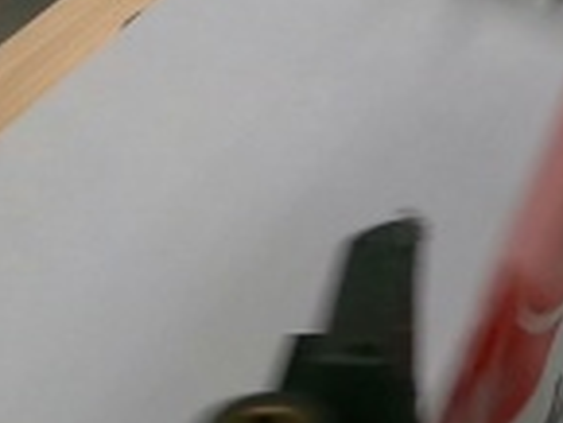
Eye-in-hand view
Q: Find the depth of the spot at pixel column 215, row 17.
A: 49.4 cm.
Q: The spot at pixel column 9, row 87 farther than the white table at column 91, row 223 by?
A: 11.6 cm.
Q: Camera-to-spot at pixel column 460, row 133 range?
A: 39.2 cm.
